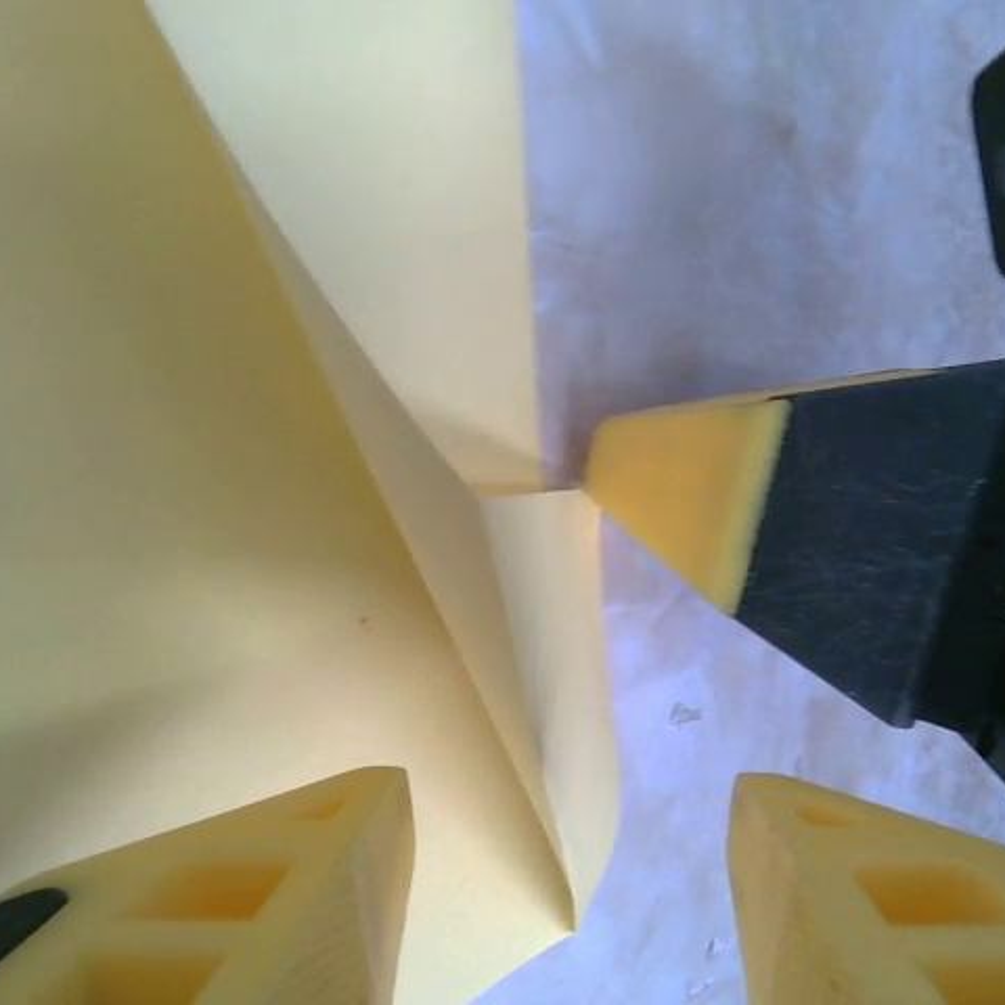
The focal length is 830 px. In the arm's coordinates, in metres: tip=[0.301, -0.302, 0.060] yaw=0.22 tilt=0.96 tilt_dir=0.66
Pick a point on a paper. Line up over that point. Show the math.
Paper: at (176, 612)
Where the gripper would land: (329, 722)
Error right in the picture ≈ -0.022 m
Error up in the picture ≈ 0.019 m
Picture right, in the arm's axes = (cos(yaw), sin(yaw)) = (cos(0.22), sin(0.22)) = (0.976, 0.218)
Picture up, in the arm's axes = (-sin(yaw), cos(yaw)) = (-0.218, 0.976)
Move = error right · picture right + error up · picture up = -0.022 · (0.976, 0.218) + 0.019 · (-0.218, 0.976) = (-0.026, 0.014) m
Goal = tip + move = (0.301, -0.302) + (-0.026, 0.014) = (0.275, -0.288) m
Distance to move = √((-0.026)² + 0.014²) = 0.030 m
Lined up before the move (within 0.02 m)? 0.030 ≥ 0.02, so no
